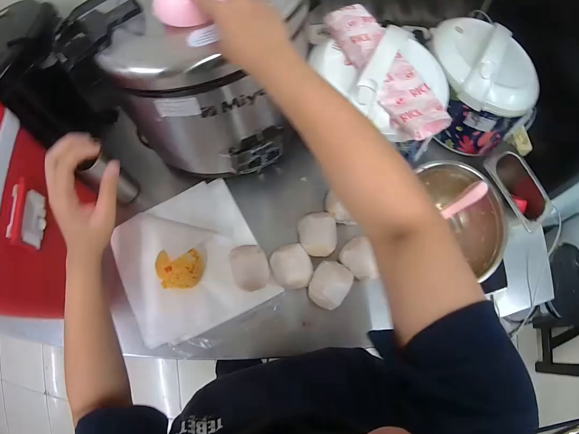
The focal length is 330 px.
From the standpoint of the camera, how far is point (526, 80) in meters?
0.480

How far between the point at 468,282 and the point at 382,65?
0.364 metres

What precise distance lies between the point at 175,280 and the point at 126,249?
0.140 m

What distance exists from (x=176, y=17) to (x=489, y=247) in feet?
2.201

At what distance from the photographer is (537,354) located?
1.171 meters

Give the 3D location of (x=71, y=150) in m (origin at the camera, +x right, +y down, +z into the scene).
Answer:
(-0.194, -0.057, 0.246)

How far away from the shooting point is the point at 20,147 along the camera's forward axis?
1.253 ft

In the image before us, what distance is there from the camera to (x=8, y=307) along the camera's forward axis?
0.327 meters

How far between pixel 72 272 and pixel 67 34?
340mm

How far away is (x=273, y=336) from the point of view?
1.918ft

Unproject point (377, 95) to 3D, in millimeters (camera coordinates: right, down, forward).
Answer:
(133, -178, 459)

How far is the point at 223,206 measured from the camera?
655 mm

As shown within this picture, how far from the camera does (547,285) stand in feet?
1.906

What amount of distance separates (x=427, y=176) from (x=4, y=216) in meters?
0.738

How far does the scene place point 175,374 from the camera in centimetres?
128.2

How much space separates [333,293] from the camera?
0.572 m

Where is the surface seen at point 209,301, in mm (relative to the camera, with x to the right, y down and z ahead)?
(-150, 161, 604)

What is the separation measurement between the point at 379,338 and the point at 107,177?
288mm
